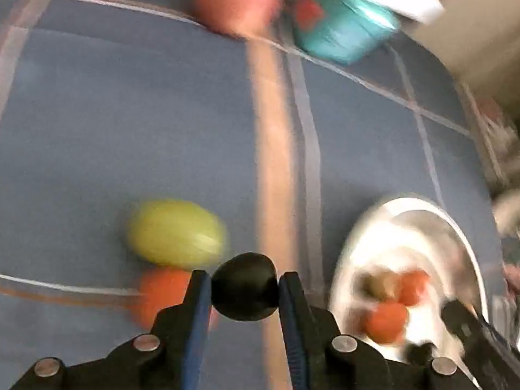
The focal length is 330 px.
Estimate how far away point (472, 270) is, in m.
0.287
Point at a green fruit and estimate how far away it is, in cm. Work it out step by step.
Position in the image: (170, 232)
Opposite edges: (129, 226), (226, 241)
Span in pixels = √((226 − 129)² + (241 − 226)²) = 98 px
Real span ≈ 5.3 cm
Distance from the camera = focal length × real span ÷ span in pixels = 330 × 5.3 ÷ 98 = 17.8 cm
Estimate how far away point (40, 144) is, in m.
0.175
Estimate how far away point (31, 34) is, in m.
0.190
